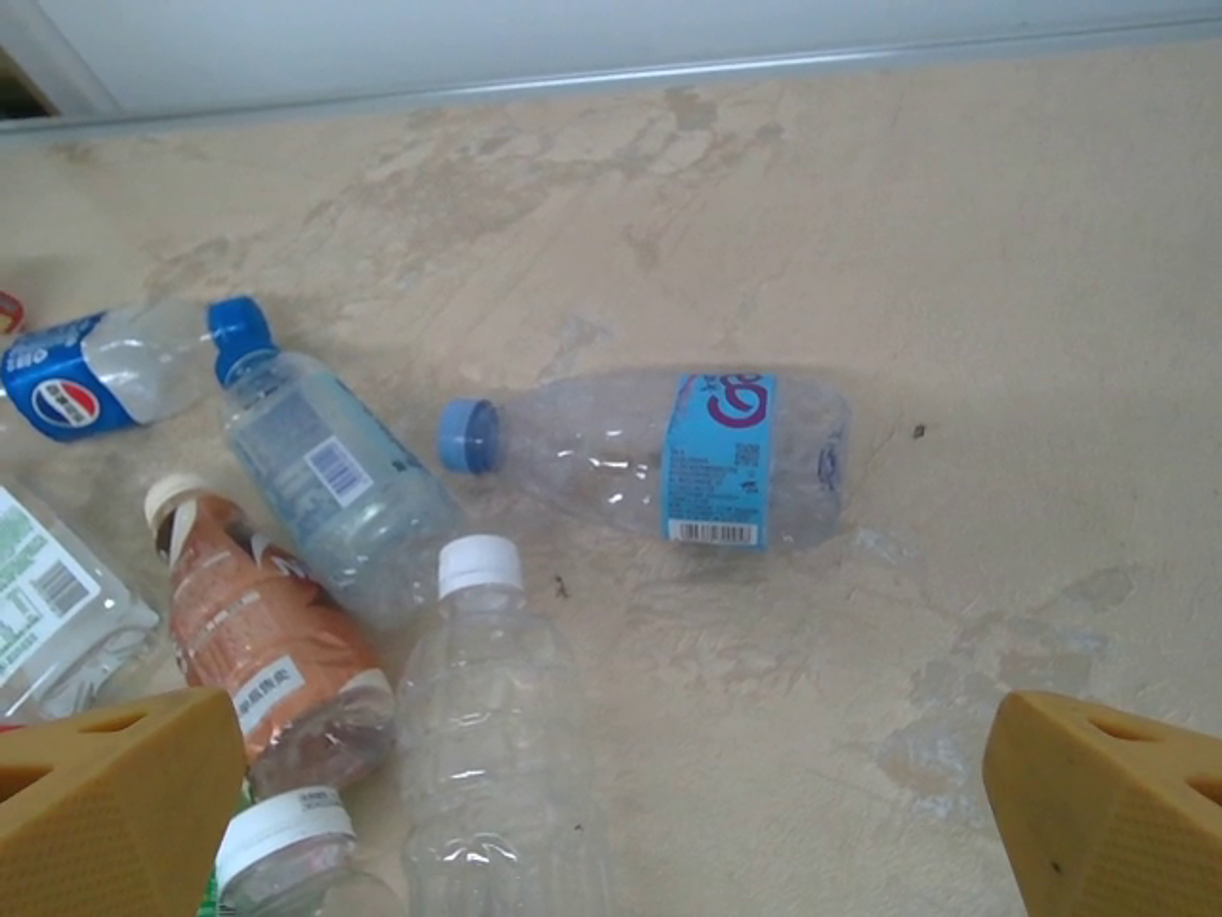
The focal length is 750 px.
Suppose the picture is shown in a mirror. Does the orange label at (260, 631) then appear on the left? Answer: No.
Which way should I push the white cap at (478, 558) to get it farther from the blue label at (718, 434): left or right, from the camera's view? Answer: Left.
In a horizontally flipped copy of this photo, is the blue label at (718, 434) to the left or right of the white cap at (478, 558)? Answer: Left.
